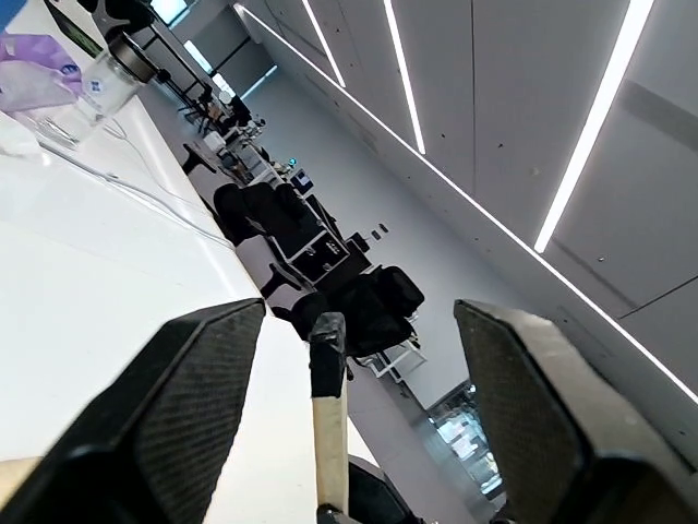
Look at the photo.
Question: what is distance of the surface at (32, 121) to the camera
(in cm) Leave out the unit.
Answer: 46.7

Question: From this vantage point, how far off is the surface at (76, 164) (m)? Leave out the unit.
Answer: 0.498

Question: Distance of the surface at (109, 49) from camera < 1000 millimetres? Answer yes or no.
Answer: yes

